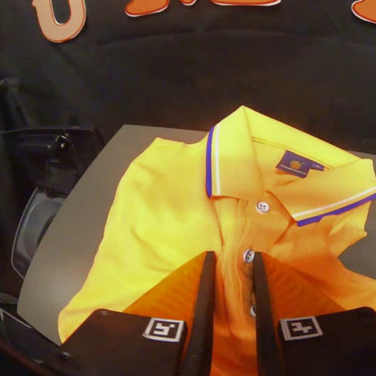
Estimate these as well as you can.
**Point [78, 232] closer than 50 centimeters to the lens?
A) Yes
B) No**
A)

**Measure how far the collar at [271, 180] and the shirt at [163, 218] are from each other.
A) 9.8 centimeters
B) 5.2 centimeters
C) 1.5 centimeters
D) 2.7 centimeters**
A)

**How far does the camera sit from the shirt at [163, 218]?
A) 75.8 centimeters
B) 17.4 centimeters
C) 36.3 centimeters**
B)

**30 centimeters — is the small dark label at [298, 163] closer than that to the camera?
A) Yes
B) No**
A)

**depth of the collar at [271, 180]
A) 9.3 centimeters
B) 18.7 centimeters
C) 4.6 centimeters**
B)

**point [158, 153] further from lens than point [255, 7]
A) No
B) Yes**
A)

